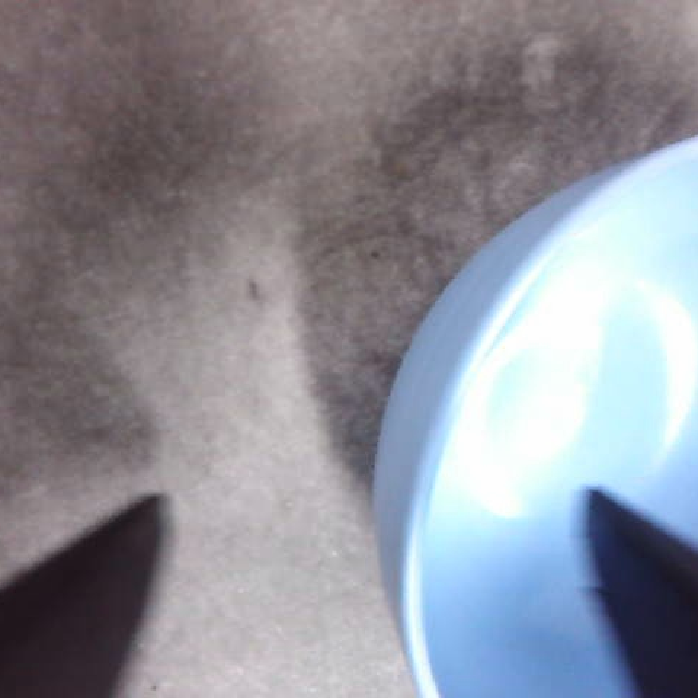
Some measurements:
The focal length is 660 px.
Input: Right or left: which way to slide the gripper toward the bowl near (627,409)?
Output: right
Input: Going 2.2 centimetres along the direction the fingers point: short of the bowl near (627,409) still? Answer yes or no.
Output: yes
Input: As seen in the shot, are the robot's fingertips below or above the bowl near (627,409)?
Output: below
